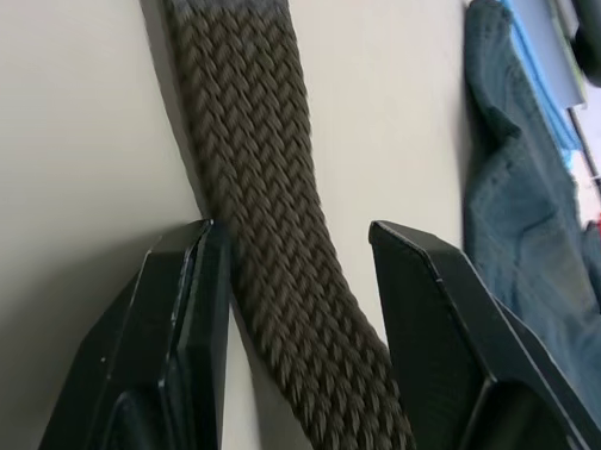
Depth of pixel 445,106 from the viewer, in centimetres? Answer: 25.0 cm
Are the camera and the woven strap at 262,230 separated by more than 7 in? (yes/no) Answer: No
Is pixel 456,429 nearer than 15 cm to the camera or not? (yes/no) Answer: Yes
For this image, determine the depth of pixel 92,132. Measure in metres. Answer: 0.089 m
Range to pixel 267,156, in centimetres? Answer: 10.7 cm
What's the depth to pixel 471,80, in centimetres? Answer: 28.2 cm
